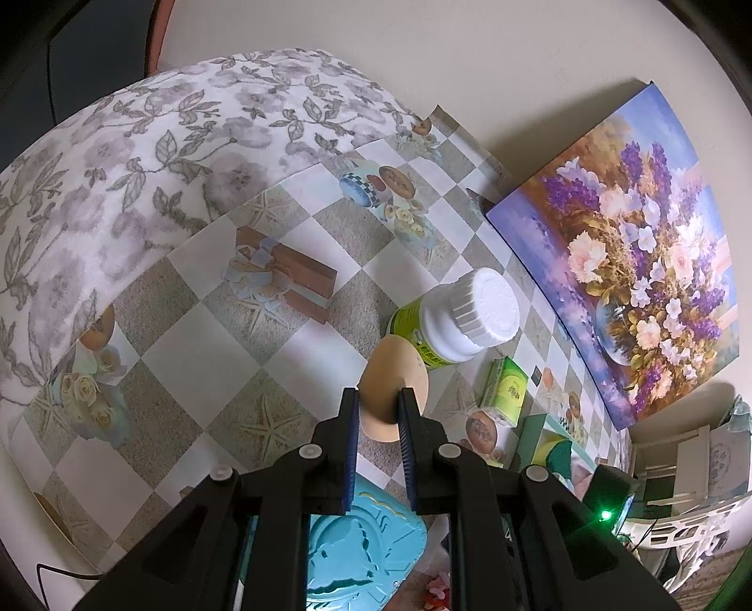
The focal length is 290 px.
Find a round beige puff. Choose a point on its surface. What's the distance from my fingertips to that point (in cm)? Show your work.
Where the fingertips would meet: pixel (373, 397), depth ≈ 13.1 cm
Round beige puff: pixel (395, 365), depth ≈ 12.5 cm
Ahead = object depth − fingertip depth = 12.5 − 13.1 = -0.6 cm
Right of the fingertips ≈ 0.9 cm
Down from the fingertips ≈ -1.6 cm
Total distance = √(ahead² + right² + down²) = √((-0.6)² + 0.9² + (-1.6)²) = 1.9 cm
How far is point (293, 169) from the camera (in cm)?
25.3
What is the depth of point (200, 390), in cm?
16.3
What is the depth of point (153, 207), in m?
0.175
